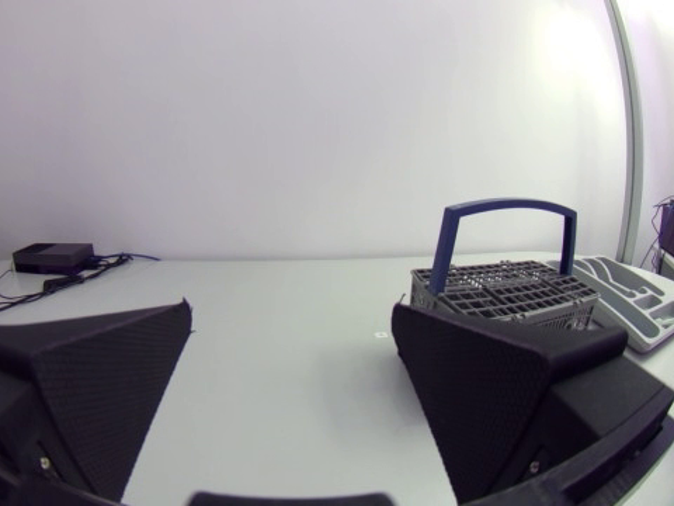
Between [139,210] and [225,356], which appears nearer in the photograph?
[225,356]

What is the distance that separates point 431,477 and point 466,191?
2.542 ft

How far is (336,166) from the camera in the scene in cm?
76.7

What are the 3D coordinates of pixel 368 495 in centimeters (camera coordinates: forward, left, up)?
(20.7, -3.4, -20.0)

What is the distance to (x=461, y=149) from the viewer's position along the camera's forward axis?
2.656ft

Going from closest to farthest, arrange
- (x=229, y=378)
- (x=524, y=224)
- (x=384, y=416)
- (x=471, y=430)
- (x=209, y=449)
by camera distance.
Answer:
(x=471, y=430), (x=209, y=449), (x=384, y=416), (x=229, y=378), (x=524, y=224)

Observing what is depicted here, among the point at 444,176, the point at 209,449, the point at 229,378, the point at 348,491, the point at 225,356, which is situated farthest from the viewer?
the point at 444,176

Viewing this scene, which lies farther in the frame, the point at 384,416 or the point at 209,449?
the point at 384,416

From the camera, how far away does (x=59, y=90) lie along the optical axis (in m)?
0.555

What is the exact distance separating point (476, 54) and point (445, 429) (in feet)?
3.241

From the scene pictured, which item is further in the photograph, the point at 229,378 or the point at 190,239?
the point at 190,239

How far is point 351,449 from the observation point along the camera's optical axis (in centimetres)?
26.0

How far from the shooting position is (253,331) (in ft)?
1.509

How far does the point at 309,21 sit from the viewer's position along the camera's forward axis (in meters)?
0.648

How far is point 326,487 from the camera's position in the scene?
0.705 feet

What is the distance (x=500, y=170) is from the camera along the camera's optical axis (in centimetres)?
84.7

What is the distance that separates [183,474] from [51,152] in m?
0.929

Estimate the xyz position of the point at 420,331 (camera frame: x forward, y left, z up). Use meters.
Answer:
(0.093, -0.026, -0.024)

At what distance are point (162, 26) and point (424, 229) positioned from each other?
2.961ft

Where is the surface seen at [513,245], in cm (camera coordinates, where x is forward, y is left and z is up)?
(92.4, -57.6, 1.5)

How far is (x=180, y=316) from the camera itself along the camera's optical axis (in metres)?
0.091

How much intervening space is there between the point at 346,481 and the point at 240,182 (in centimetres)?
68.1

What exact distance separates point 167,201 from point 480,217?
0.872 metres
